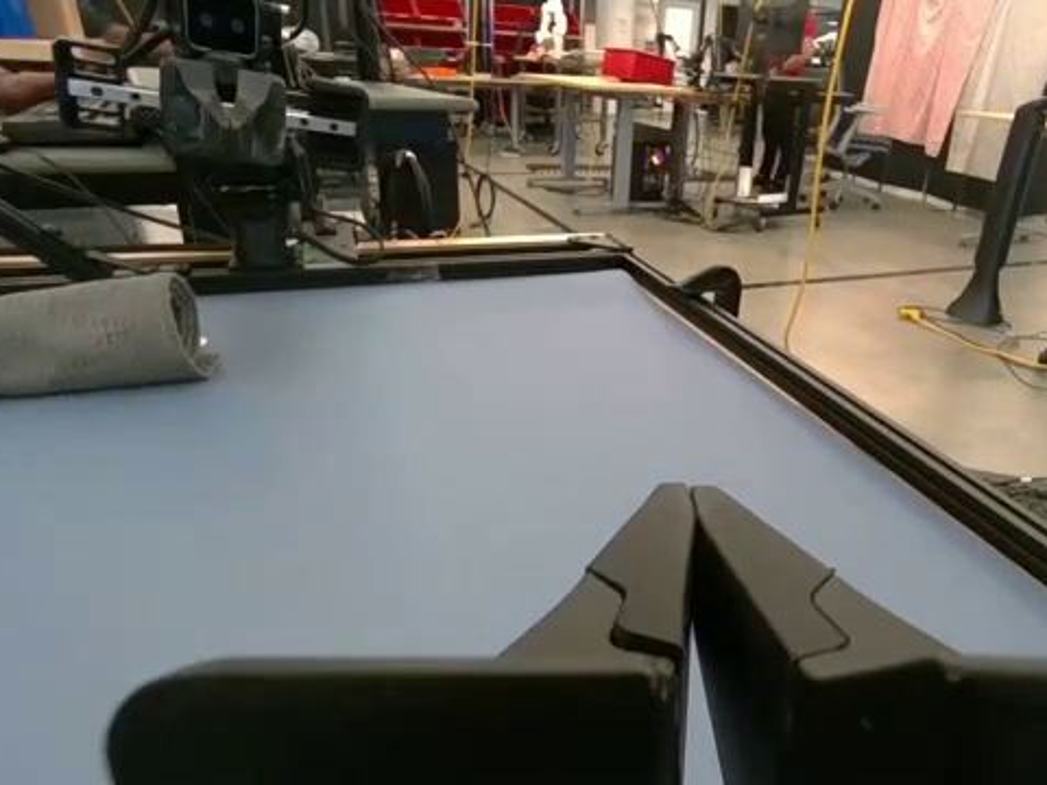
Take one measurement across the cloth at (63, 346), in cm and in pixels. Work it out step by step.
True size ≈ 6.9 cm
Opposite edges: (58, 287), (67, 392)
Apparent size = √((67 − 58)² + (392 − 287)²) = 105 px
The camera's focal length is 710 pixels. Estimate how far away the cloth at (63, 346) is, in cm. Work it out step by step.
Distance from the camera = focal length × true size ÷ apparent size = 710 × 6.9 ÷ 105 = 46.7 cm
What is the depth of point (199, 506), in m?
0.363
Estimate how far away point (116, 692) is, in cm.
25.6
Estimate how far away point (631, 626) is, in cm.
6.2
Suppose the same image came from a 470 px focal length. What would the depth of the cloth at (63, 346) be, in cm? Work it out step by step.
Distance from the camera = focal length × true size ÷ apparent size = 470 × 6.9 ÷ 105 = 30.9 cm
